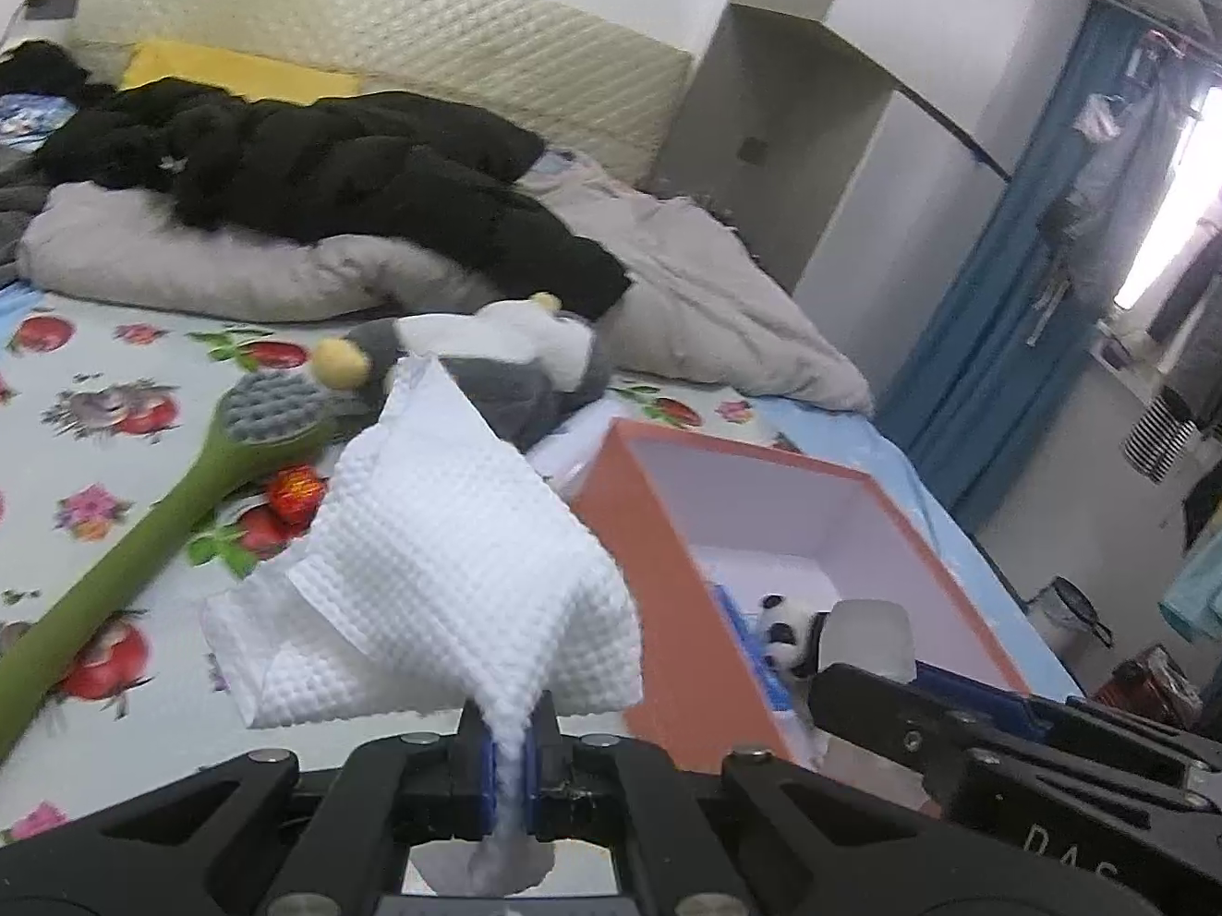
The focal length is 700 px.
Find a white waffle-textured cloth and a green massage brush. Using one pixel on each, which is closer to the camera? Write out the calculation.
White waffle-textured cloth: at (442, 576), depth ≈ 14.7 cm
Green massage brush: at (272, 422), depth ≈ 51.7 cm
Depths: 14.7 < 51.7
Closer to the camera: white waffle-textured cloth
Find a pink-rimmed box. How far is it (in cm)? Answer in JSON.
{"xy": [842, 522], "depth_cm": 65.8}
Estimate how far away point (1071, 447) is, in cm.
181.6
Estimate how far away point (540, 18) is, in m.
1.563
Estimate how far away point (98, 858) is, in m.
0.060
